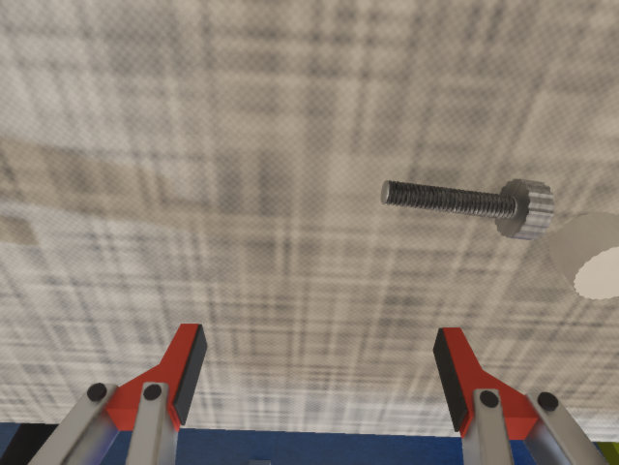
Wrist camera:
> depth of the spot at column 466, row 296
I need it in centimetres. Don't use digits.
seventeen centimetres
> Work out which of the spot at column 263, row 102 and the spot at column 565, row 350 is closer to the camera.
the spot at column 263, row 102
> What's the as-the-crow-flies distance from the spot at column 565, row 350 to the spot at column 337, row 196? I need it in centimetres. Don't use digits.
fourteen centimetres
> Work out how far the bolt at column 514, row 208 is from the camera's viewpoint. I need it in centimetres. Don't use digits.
twelve centimetres
